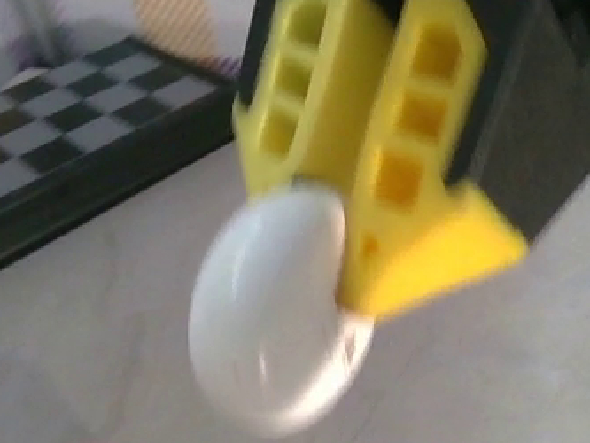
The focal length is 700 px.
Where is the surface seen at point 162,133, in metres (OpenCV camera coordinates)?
(-0.102, -0.067, 0.551)

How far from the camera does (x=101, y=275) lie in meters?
0.481

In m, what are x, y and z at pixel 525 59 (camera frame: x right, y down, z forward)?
(0.038, -0.027, 0.113)

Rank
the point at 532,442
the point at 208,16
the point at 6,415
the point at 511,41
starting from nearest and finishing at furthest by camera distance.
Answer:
the point at 511,41, the point at 532,442, the point at 6,415, the point at 208,16

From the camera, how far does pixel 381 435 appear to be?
0.348m

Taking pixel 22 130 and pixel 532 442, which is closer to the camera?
pixel 532 442

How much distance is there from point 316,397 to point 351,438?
0.749 ft

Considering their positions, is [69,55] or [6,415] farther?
[69,55]

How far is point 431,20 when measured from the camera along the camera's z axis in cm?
12.3

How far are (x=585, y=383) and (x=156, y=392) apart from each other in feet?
0.766

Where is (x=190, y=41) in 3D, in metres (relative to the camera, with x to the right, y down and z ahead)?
(-0.113, -0.196, 0.778)

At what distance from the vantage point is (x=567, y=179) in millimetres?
142

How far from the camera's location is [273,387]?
0.418 feet

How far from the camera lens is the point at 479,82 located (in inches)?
4.55

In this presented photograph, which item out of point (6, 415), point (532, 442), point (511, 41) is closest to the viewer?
point (511, 41)

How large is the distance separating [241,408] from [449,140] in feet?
0.200

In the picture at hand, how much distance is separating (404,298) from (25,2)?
76.0cm

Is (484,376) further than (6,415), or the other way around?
(6,415)

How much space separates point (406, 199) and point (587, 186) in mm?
404

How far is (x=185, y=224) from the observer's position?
51.3 cm

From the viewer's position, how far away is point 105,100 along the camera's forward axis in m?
0.596

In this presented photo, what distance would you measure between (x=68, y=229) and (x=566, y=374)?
359 millimetres

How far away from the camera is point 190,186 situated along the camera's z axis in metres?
0.552
